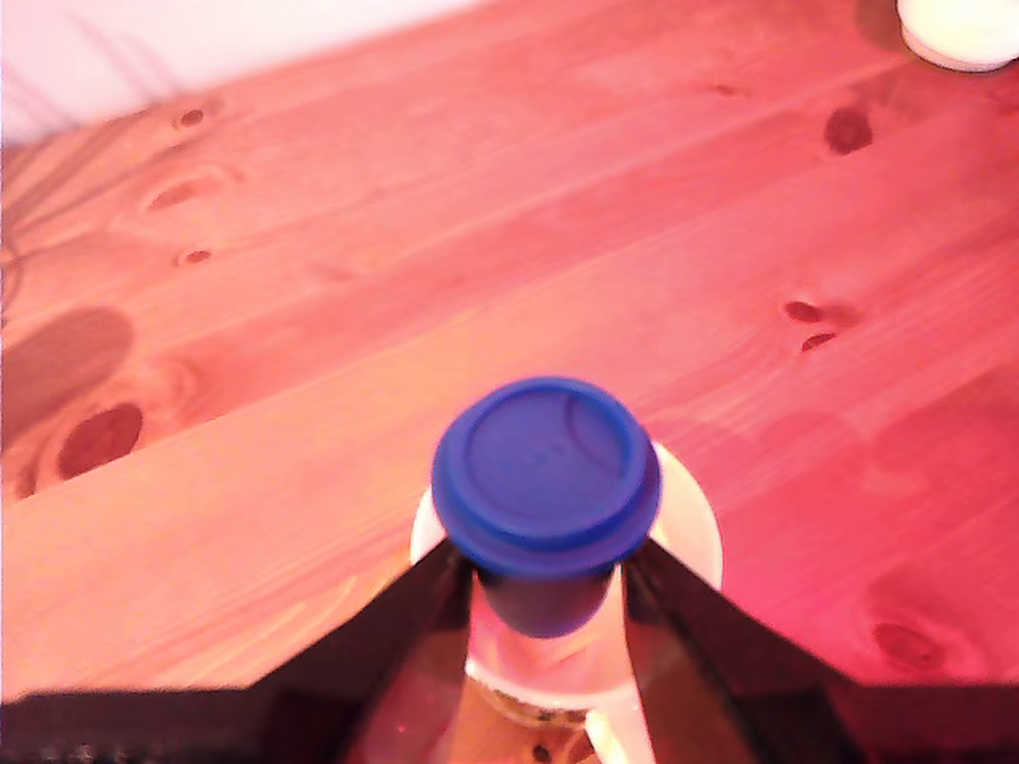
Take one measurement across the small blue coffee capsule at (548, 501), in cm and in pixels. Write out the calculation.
Physical size ≈ 2.9 cm
Opposite edges: (463, 553), (648, 441)
Apparent size = sqrt((648 - 463)^2 + (553 - 441)^2) = 216 px
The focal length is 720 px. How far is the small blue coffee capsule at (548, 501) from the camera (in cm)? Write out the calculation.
Distance = focal length * physical size / apparent size = 720 * 2.9 / 216 = 9.7 cm
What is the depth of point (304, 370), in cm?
31.8
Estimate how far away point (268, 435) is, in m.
0.300
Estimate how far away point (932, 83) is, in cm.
42.5
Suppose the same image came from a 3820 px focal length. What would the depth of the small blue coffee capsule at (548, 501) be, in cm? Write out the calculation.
Distance = focal length * physical size / apparent size = 3820 * 2.9 / 216 = 51.3 cm
